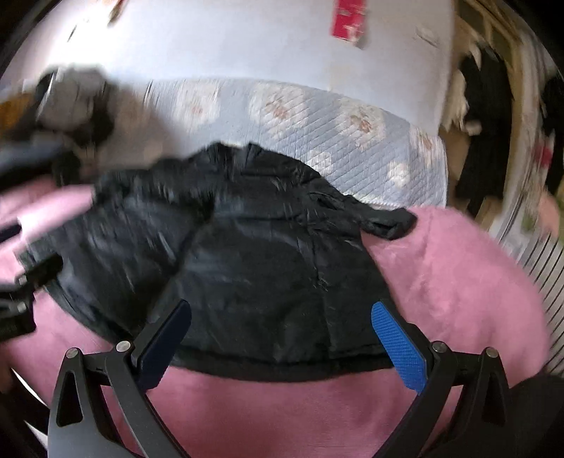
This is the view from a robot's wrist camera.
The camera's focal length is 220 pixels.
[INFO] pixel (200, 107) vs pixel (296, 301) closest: pixel (296, 301)
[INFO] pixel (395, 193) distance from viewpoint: 682 mm
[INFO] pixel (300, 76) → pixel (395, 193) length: 571 mm
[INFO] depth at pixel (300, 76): 680 mm
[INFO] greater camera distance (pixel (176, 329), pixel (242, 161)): pixel (242, 161)
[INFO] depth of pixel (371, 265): 291 mm
